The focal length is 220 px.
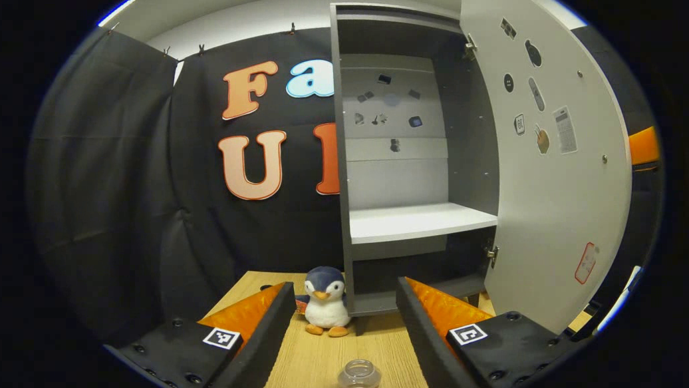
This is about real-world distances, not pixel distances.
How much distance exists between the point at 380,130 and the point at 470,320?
649 millimetres

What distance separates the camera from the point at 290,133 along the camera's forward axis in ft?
2.65

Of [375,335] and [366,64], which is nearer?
[375,335]

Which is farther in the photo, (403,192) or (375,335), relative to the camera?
(403,192)

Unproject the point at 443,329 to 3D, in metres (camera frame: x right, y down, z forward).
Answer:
(0.049, 0.076, 0.077)

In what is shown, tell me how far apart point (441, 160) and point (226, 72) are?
3.507 feet

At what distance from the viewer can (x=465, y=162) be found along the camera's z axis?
0.54 meters

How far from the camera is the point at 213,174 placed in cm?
82.7

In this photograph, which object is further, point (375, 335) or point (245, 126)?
point (245, 126)

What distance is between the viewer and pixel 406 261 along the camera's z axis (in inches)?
24.79

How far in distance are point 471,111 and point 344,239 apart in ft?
1.63

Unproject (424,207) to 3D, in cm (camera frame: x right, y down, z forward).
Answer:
(24.0, 4.9, 60.5)

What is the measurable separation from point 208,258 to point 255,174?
1.781 feet

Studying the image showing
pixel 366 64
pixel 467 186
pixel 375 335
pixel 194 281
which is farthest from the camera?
pixel 194 281

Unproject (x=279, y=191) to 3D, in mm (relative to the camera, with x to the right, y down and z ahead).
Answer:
(-261, -11, 828)

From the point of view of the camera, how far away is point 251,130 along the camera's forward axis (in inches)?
31.67

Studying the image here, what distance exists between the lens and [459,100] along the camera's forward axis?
513 millimetres

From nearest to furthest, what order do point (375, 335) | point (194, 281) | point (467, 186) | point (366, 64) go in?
point (375, 335), point (467, 186), point (366, 64), point (194, 281)

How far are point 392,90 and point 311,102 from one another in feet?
1.14

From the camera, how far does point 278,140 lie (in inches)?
31.73

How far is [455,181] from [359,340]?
0.60 m

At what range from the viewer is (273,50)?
0.77 meters

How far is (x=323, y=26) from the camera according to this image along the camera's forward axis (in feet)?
2.54
